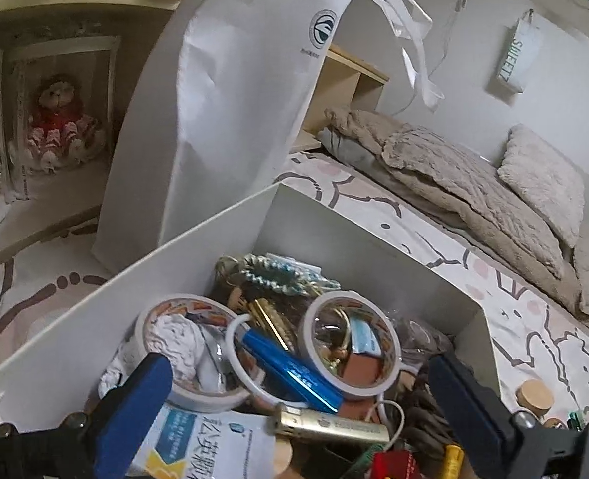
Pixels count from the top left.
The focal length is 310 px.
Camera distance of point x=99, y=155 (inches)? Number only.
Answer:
15.0
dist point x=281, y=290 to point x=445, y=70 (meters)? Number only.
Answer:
1.205
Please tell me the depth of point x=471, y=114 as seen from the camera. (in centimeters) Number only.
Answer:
99.8
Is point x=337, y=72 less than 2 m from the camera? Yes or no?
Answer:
Yes.
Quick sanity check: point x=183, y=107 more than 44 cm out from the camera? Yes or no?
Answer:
No.
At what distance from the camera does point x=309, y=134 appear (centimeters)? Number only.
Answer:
91.8
